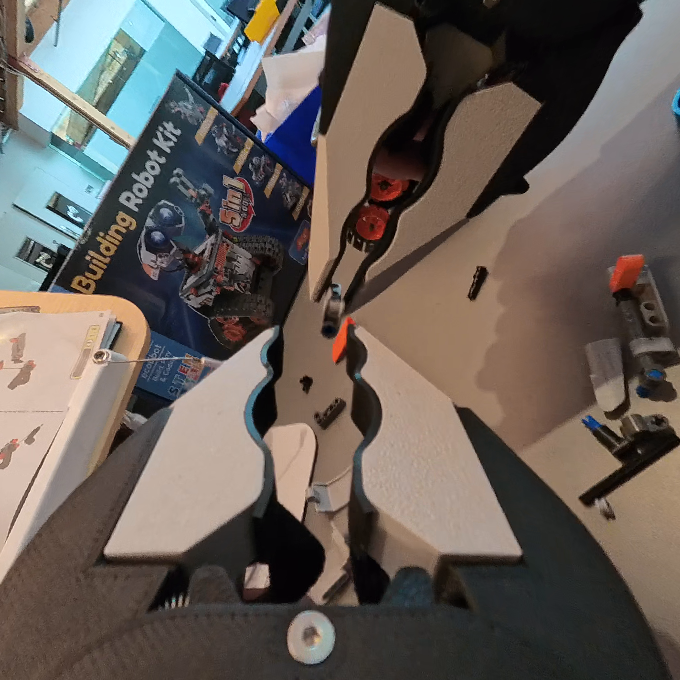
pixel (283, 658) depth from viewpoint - 4 cm.
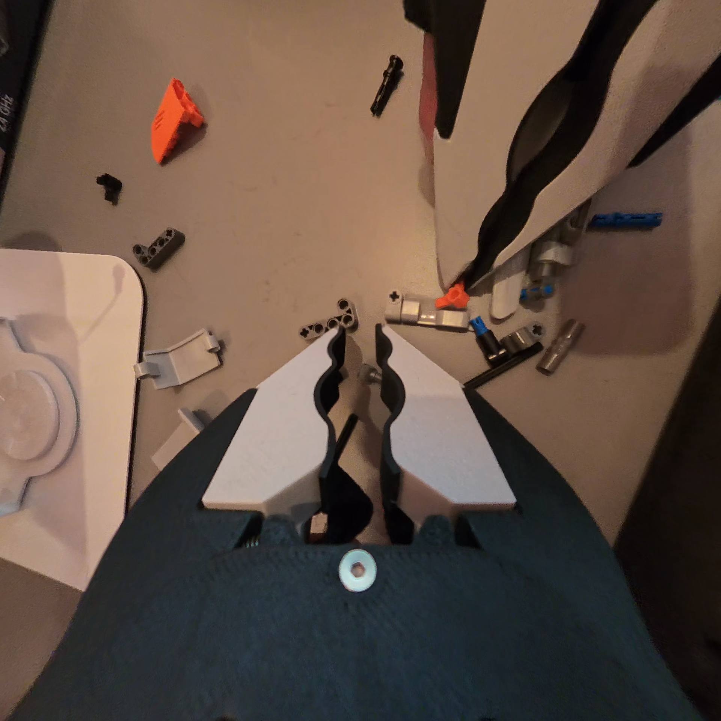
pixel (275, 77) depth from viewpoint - 17 cm.
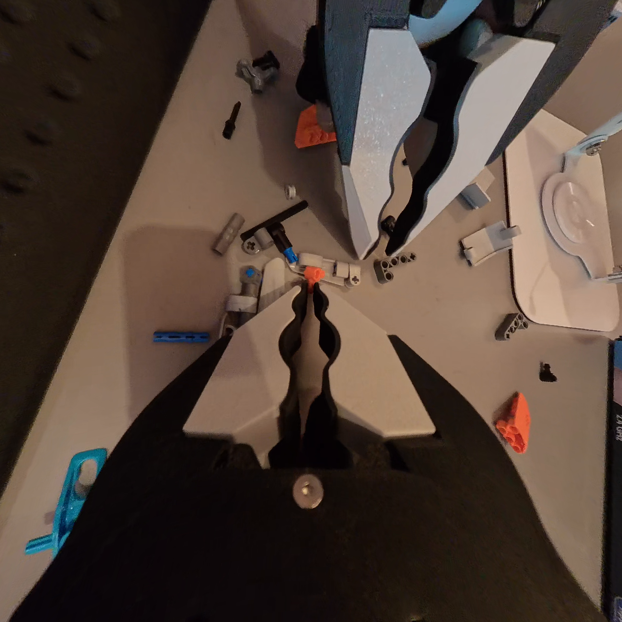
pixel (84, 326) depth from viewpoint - 12 cm.
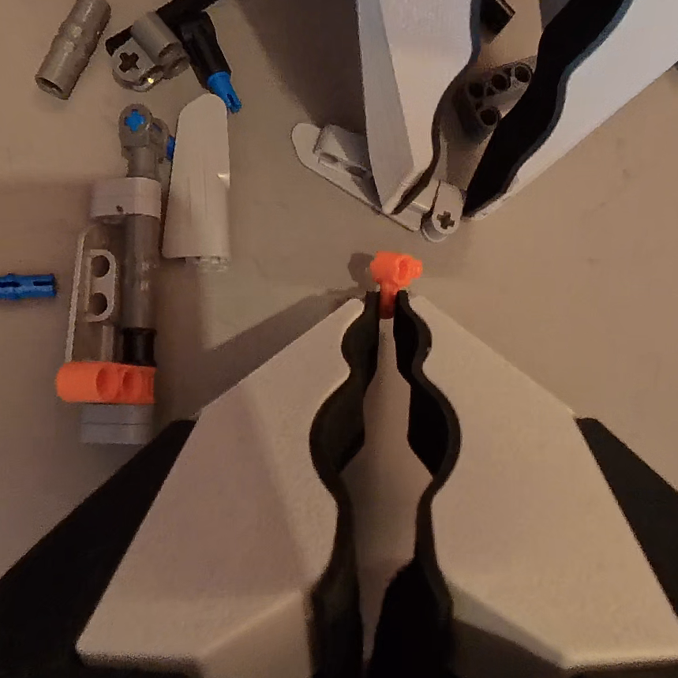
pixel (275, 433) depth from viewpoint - 9 cm.
